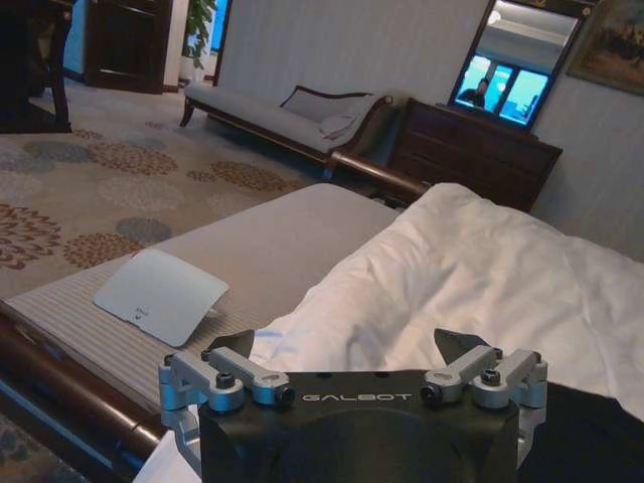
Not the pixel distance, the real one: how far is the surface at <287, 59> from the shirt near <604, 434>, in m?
3.811
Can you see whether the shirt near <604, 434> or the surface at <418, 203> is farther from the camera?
surface at <418, 203>
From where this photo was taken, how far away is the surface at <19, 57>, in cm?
232.4
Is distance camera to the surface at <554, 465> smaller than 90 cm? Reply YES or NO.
YES.
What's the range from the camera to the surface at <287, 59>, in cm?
367.7
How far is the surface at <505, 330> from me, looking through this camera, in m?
0.693
